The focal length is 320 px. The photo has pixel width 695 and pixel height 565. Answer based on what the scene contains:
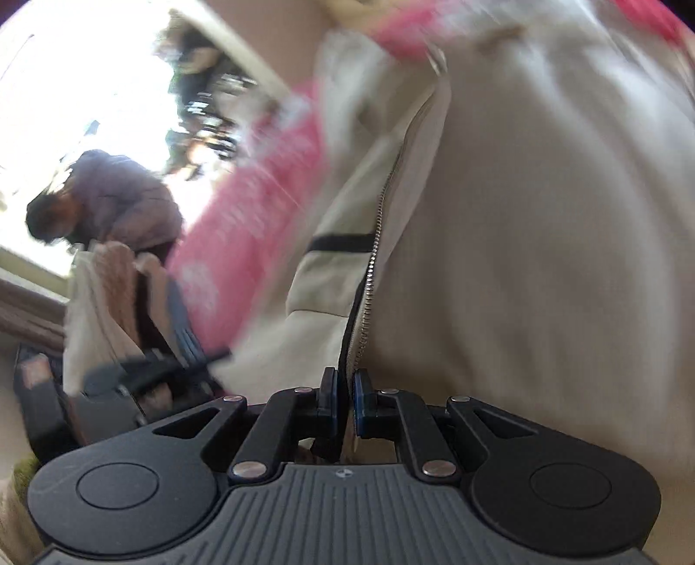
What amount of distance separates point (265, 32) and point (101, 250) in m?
1.270

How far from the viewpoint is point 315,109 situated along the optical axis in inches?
18.33

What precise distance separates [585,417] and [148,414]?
0.290 meters

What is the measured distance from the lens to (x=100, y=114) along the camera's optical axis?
5.632ft

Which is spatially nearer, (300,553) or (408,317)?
(300,553)

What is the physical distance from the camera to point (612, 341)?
0.156 meters

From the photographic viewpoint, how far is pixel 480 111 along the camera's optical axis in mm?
280

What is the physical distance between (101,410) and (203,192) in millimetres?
1948

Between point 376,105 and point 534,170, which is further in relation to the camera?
point 376,105

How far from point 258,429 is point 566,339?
0.641ft

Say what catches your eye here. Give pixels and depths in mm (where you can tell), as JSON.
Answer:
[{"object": "bright window", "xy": [87, 65]}, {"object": "padded grey-purple jacket", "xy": [126, 204], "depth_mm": 839}, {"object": "pink blanket", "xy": [261, 196], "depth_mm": 432}]

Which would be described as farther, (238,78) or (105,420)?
(238,78)

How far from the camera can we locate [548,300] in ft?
0.634

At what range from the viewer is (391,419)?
0.296 ft

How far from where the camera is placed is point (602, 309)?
0.167m

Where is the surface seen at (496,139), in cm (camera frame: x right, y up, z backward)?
(14.1, 15.5, -26.1)

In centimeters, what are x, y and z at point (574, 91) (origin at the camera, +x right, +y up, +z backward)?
(23.3, 21.7, -22.1)

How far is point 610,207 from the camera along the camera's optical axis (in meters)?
0.179
